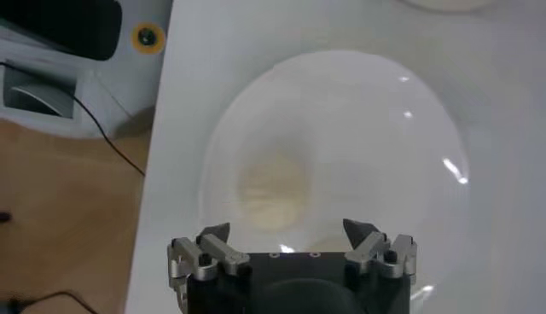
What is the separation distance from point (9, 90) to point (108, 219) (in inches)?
19.30

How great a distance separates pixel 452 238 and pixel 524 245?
126 mm

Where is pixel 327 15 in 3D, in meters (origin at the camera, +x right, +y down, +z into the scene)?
(0.061, -0.171, 0.327)

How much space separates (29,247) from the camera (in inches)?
38.07

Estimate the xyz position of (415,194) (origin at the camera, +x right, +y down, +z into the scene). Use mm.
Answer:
(171, 40, 339)

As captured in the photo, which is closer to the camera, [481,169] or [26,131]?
[481,169]

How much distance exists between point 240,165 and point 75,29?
730 mm

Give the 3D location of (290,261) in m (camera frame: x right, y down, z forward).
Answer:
(0.009, 0.055, 0.157)

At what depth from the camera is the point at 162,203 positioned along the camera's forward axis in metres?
0.299

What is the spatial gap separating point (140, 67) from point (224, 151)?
62.0 cm

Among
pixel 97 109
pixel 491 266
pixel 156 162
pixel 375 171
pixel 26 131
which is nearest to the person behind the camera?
pixel 156 162

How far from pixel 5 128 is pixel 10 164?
0.402 ft

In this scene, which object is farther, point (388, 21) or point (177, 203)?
point (388, 21)

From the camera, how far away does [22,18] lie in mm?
700

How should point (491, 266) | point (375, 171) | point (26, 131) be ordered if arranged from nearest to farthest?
point (375, 171)
point (491, 266)
point (26, 131)

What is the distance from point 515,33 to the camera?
36.9cm

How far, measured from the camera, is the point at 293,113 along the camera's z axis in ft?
1.023

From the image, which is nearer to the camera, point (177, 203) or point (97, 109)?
point (177, 203)

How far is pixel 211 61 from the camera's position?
0.306 meters

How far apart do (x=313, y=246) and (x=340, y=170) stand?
0.093 m

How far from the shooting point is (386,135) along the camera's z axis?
1.090 ft

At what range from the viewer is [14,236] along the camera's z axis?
959 millimetres

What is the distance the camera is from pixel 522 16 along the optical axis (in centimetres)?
37.1
